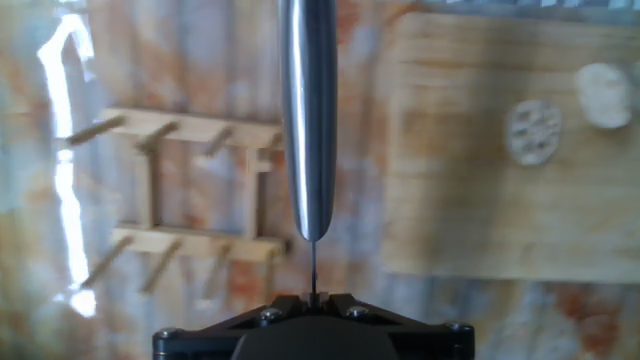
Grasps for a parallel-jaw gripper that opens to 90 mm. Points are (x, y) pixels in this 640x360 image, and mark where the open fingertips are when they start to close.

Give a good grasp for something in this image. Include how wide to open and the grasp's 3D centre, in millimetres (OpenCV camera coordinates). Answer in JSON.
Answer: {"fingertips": [[527, 82], [528, 174]], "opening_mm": 81, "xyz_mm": [174, -39, 385]}

